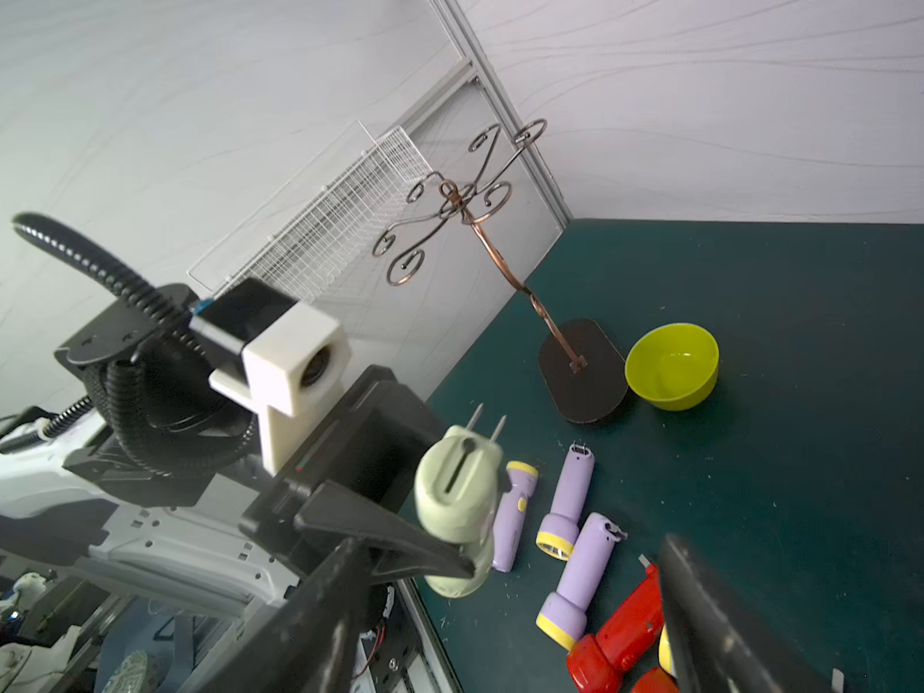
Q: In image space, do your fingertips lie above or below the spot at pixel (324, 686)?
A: above
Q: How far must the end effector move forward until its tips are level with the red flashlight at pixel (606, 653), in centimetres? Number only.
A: 13
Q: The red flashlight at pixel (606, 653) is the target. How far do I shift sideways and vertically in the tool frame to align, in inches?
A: 3 to the right, then 12 down
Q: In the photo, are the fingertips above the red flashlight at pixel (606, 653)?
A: yes
